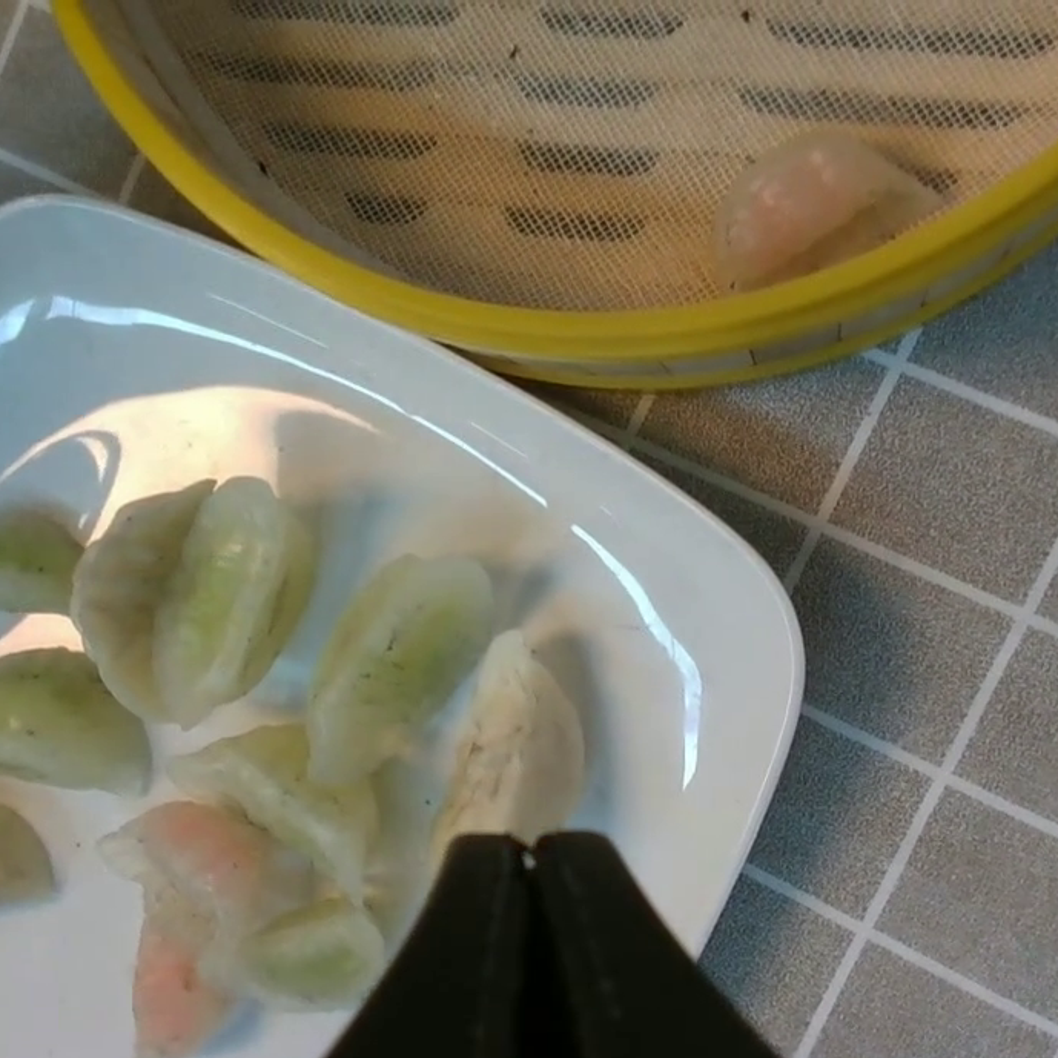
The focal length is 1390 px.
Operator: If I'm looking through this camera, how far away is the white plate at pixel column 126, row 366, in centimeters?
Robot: About 36.1 cm
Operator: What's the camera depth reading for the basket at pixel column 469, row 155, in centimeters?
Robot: About 31.7 cm
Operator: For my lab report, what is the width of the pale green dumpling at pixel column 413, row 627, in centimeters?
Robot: About 3.1 cm
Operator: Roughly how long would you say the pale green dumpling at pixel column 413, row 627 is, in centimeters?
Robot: About 5.9 cm
